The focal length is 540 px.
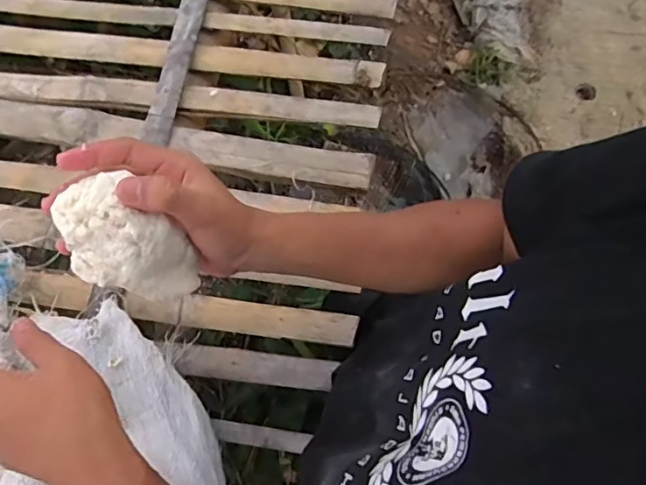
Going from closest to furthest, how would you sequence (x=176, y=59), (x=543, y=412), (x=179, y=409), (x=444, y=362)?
(x=543, y=412) → (x=444, y=362) → (x=179, y=409) → (x=176, y=59)

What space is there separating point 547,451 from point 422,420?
0.109 metres

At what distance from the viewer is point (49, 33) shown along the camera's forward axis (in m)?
0.698

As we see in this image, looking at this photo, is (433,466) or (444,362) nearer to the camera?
(433,466)

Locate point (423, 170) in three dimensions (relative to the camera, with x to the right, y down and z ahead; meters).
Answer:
(0.267, -0.193, 1.431)

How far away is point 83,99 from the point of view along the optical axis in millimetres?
656

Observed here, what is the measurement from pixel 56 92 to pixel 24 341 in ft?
1.335

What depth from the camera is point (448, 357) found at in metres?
0.306

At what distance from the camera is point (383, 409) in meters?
0.361

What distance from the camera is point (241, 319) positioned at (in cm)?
56.5

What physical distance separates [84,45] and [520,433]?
0.689m

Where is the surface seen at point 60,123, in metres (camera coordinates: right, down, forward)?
(-0.314, -0.143, 0.642)

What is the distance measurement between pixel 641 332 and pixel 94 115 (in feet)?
2.031

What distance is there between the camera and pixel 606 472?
0.615 feet

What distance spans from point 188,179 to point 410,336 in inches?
8.05

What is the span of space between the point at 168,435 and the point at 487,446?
0.323m

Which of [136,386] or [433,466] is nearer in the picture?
[433,466]

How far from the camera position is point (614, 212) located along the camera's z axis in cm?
26.5

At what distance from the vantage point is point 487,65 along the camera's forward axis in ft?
5.152

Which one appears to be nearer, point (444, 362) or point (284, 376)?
point (444, 362)

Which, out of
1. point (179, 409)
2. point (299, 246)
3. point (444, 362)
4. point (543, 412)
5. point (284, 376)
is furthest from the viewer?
point (284, 376)

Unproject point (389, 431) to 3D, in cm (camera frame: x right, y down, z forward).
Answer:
(4.3, 12.2, 34.6)

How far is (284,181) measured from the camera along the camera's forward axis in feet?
2.043
